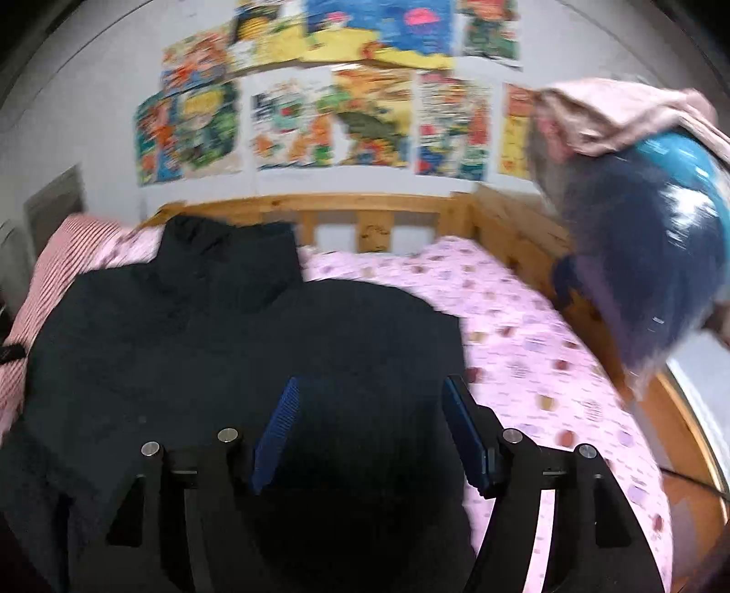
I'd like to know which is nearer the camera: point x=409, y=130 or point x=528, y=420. Point x=528, y=420
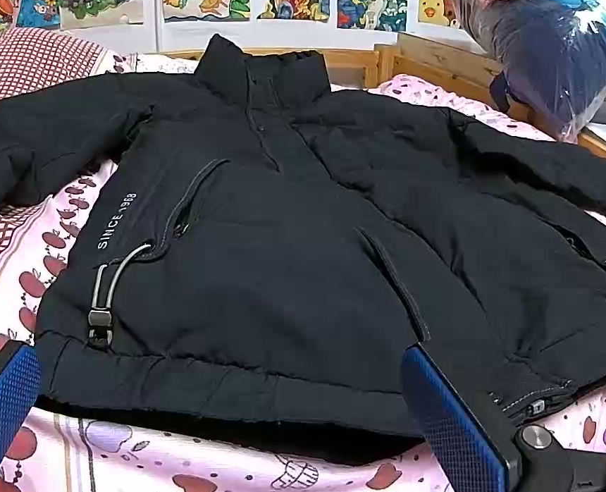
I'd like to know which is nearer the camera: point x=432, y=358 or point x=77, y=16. Point x=432, y=358
